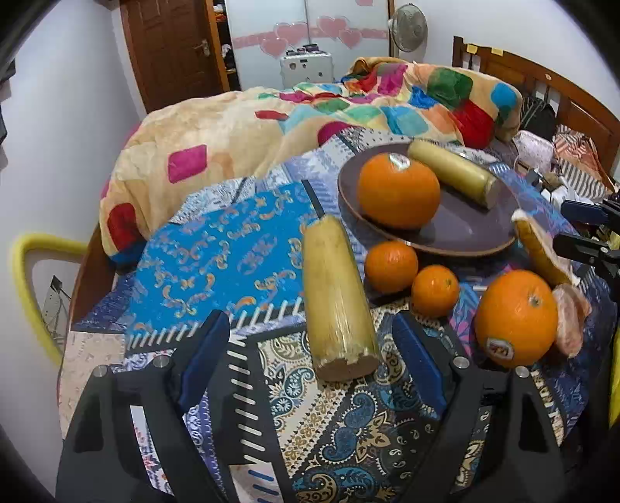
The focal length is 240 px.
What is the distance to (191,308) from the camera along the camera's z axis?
166mm

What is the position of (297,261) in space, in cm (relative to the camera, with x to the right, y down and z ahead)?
(-1.1, 1.0, 18.6)

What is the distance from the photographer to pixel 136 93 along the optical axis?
1.526 meters

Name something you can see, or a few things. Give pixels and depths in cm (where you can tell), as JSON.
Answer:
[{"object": "colourful patchwork blanket", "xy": [271, 116], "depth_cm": 49.0}, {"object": "dark purple plate", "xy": [469, 228], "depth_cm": 18.0}, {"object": "yellow-rimmed chair", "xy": [18, 274]}]

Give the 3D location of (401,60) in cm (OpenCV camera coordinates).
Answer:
(41.1, -85.8, 76.4)

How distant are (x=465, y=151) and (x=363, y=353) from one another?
1.052 feet

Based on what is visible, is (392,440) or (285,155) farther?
(285,155)

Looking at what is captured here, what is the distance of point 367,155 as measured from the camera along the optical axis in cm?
25.7

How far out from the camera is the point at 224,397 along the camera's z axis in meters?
0.119

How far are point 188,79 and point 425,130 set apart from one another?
7.765ft

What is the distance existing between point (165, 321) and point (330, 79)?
67.62 inches

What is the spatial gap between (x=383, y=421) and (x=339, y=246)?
0.111 meters

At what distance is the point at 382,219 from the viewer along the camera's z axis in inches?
6.47

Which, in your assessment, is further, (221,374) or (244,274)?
(244,274)

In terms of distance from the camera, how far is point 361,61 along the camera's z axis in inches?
31.60

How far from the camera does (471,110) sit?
464 millimetres

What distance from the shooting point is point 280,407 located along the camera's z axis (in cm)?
11.4

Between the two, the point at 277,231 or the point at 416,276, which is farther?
the point at 277,231
